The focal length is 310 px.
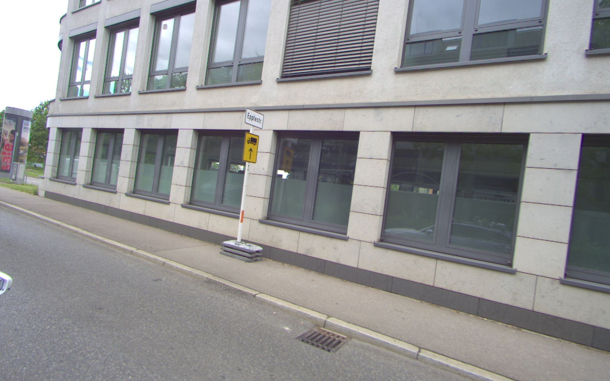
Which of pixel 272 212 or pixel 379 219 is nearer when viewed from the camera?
pixel 379 219

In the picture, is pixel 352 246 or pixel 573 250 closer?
pixel 573 250

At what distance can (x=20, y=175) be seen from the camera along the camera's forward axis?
17507 mm

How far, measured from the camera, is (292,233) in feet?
21.9

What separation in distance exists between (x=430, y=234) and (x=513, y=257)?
4.09 feet

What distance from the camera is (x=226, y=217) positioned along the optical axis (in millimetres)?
7632

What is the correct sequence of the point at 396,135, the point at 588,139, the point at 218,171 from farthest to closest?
the point at 218,171 > the point at 396,135 > the point at 588,139

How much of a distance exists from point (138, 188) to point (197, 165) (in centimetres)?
278

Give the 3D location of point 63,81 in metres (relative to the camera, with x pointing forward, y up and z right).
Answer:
(12.56, 4.55, -9.74)

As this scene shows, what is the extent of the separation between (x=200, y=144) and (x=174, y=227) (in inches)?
90.9

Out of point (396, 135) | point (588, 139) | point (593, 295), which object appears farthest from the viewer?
point (396, 135)

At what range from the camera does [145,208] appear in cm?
930

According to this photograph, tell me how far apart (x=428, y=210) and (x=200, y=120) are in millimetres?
6095

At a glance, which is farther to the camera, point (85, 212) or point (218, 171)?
point (85, 212)

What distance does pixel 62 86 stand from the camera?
12.6 m

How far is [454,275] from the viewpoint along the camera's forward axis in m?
5.04

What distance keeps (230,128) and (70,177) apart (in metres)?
8.58

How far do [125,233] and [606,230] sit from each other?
9.18m

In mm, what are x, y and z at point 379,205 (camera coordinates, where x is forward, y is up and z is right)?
(5748, -115, 1340)

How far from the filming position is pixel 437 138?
551 cm

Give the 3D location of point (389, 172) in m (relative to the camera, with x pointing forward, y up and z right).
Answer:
(5.85, 0.48, 1.56)

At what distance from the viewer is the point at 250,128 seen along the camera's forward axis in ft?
23.7

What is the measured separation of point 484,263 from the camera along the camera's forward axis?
490 cm
